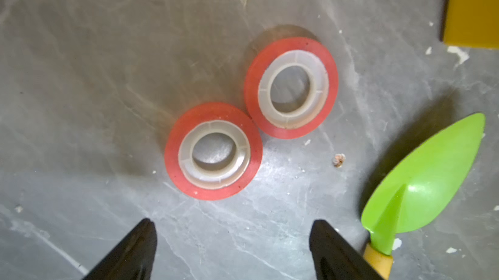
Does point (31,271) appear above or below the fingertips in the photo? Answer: below
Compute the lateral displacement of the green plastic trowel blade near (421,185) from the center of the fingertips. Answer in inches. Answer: right: 5.6
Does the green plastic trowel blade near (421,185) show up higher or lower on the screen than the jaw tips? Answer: higher
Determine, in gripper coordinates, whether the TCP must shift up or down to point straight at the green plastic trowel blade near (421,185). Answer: down
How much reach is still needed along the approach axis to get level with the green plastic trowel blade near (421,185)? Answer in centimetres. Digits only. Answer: 5.2
